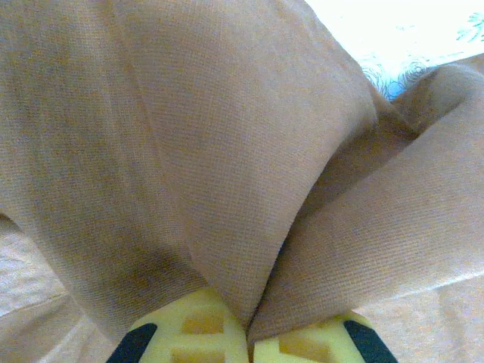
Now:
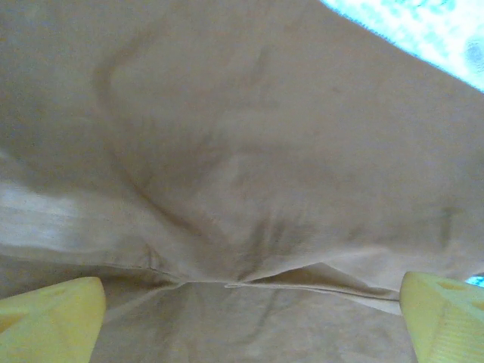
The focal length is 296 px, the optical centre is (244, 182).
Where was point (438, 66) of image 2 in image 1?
out of view
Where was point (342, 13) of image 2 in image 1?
out of view
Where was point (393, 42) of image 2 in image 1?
out of view
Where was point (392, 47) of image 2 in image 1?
out of view
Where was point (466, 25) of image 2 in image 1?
out of view
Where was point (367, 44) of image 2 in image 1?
out of view
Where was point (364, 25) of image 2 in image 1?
out of view
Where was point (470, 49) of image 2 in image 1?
out of view
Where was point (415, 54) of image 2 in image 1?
out of view
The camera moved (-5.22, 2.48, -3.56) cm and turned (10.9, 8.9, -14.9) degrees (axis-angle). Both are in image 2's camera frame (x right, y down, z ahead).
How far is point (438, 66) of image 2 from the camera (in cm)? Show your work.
In image 1: out of view, so can't triangulate
Depth ≈ 29.3 cm
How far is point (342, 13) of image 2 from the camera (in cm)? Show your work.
In image 1: out of view, so can't triangulate
Depth ≈ 25.6 cm
